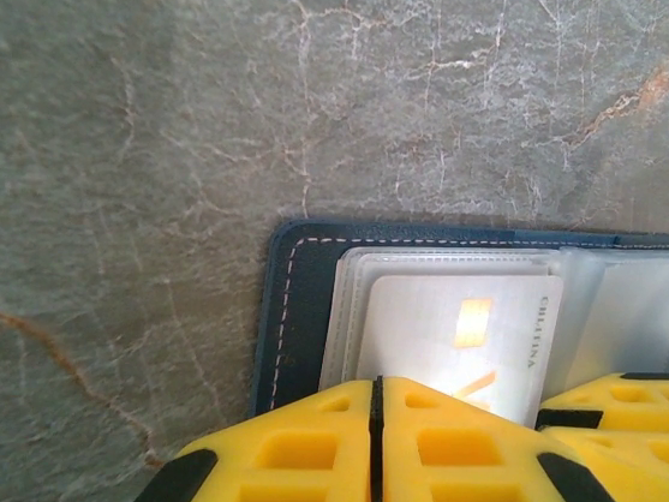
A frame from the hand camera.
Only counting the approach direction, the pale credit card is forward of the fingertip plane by 1.5 centimeters.
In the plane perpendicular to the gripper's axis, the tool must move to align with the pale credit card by 2.2 centimeters to the right and 0.4 centimeters up.
